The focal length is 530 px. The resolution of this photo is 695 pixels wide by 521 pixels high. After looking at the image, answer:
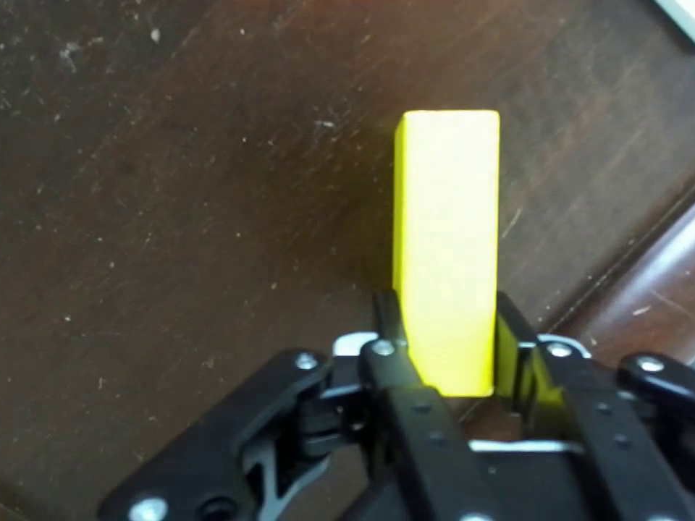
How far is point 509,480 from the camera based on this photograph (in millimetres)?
88

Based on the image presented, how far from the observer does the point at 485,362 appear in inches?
5.92

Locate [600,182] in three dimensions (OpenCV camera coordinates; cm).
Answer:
(9.7, -3.0, 20.5)

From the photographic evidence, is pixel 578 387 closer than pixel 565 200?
Yes

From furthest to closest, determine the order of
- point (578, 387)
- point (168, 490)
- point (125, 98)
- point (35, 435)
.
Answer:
point (35, 435), point (125, 98), point (578, 387), point (168, 490)

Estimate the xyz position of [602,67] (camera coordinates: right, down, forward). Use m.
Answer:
(0.093, -0.070, 0.195)

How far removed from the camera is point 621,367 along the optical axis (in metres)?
0.123

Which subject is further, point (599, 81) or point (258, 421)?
point (599, 81)

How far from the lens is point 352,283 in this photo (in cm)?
20.7

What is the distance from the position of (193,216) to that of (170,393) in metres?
0.072

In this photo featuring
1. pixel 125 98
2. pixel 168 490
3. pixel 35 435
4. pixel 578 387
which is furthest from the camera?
pixel 35 435

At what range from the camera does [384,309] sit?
0.495ft

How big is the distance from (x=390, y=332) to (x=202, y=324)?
0.320 feet

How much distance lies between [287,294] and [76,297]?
3.14 inches

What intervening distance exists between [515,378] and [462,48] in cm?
11.9

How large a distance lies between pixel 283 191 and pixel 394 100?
52 millimetres

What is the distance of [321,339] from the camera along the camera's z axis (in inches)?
8.29

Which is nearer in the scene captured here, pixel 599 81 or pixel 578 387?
pixel 578 387

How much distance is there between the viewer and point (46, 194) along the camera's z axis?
192mm

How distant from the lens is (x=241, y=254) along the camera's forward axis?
20.1 centimetres

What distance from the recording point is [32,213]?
0.634 ft

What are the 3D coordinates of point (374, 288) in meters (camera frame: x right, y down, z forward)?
(0.011, 0.011, 0.207)

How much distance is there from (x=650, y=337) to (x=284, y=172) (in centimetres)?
14.7
